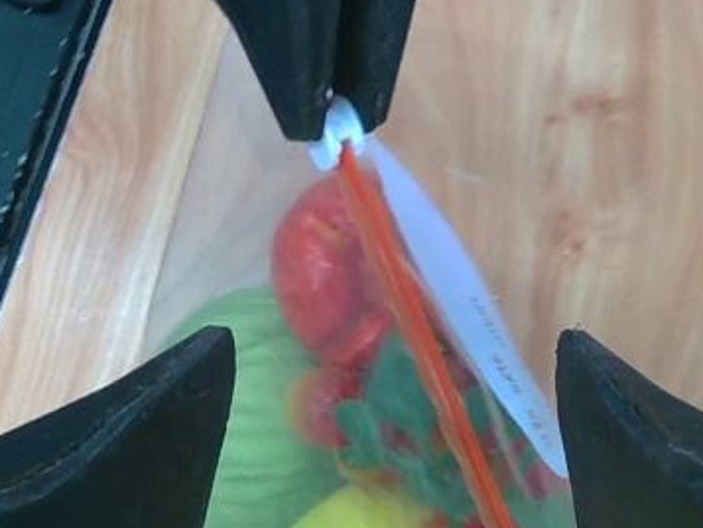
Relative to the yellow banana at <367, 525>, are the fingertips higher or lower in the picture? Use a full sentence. The fingertips are higher in the picture.
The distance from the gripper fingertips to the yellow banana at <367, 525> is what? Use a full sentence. The straight-line distance between the gripper tips and the yellow banana at <367, 525> is 102 millimeters.
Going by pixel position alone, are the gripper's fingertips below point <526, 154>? Yes.
